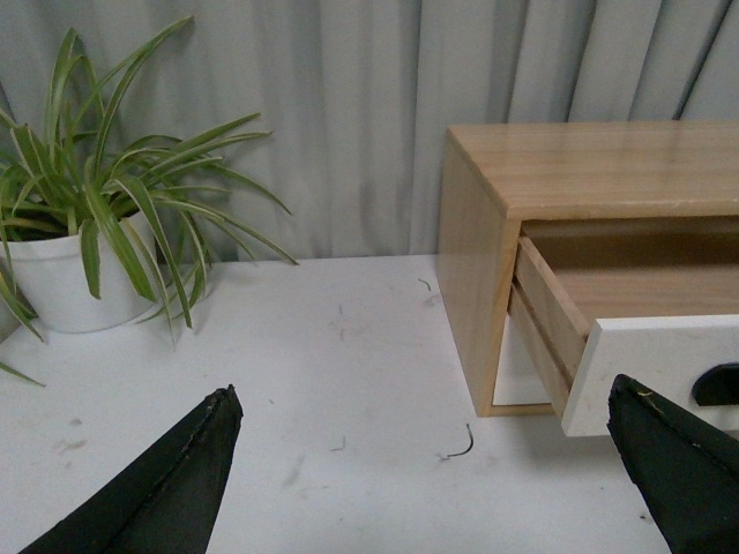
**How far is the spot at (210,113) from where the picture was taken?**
58.0 cm

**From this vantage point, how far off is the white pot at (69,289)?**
50.4 cm

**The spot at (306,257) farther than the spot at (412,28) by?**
16.2 cm

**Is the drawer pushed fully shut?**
No, the drawer is pulled open.

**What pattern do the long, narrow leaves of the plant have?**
The leaves are striped lengthwise in green and a paler colour.

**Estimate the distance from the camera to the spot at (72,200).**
50.5 cm

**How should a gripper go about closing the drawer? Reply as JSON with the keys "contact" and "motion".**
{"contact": "the white front face of the drawer", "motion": "push gently and straight back into the wooden cabinet"}

